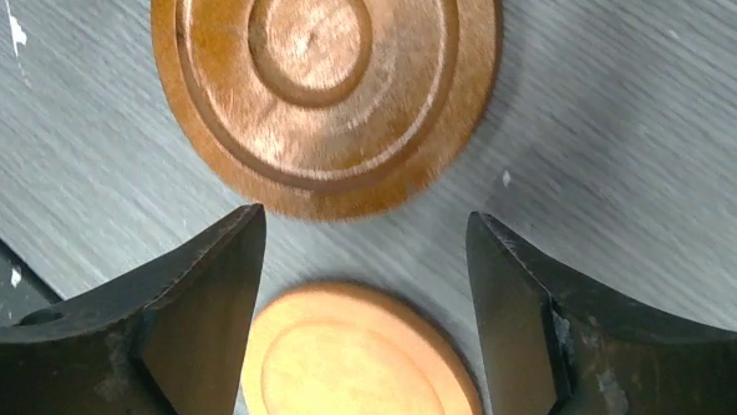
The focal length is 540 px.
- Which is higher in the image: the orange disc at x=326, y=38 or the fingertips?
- The orange disc at x=326, y=38.
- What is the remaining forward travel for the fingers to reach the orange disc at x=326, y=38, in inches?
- ~1.7 inches.
